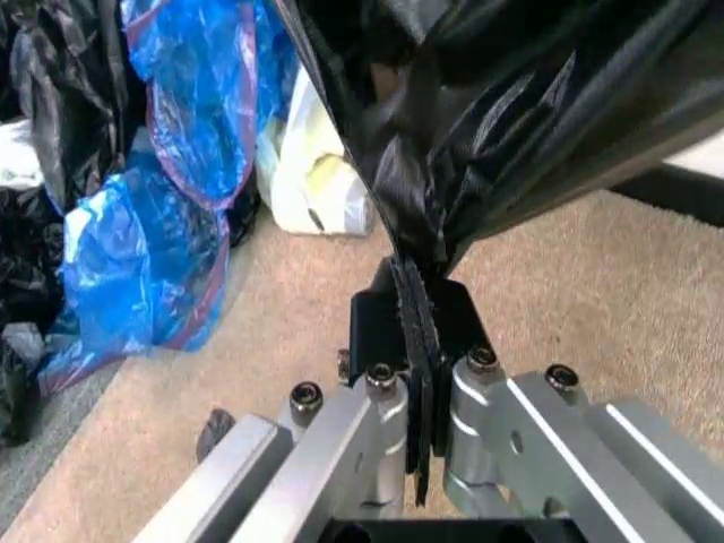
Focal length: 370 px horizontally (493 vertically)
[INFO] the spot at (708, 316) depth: 16.5 inches
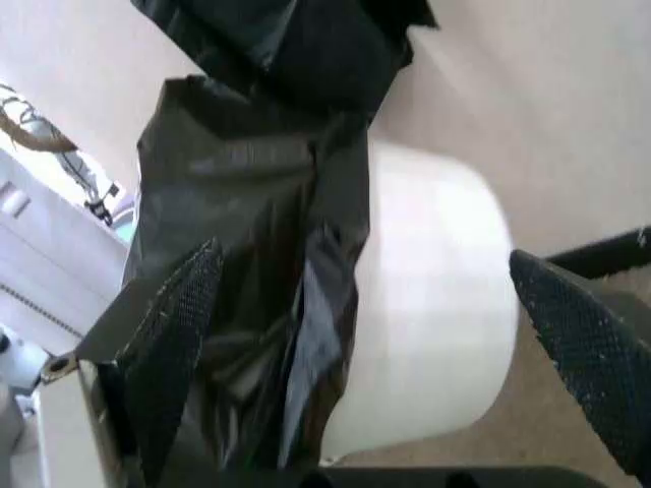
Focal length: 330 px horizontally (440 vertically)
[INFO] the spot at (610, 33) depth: 12.5 inches
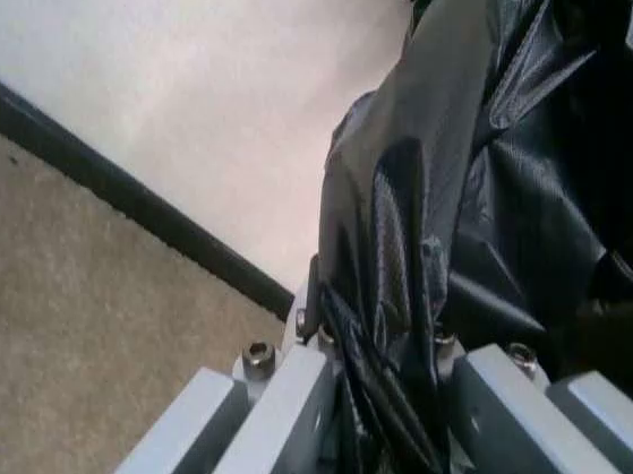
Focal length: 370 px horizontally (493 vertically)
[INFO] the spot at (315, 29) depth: 12.8 inches
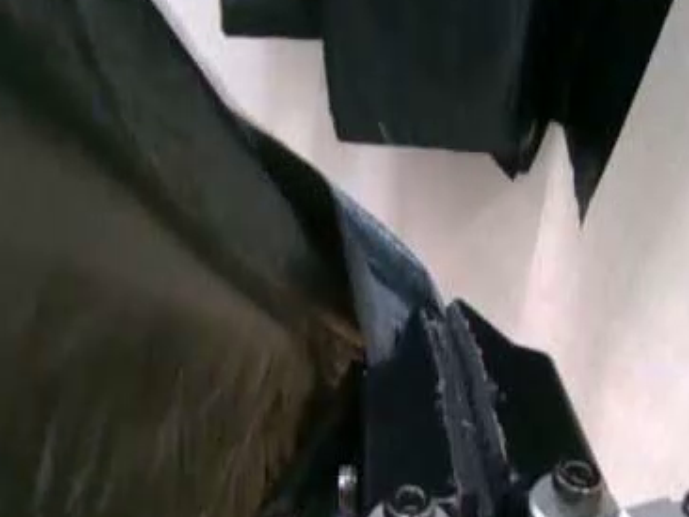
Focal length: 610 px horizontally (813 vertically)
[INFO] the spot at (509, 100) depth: 10.3 inches
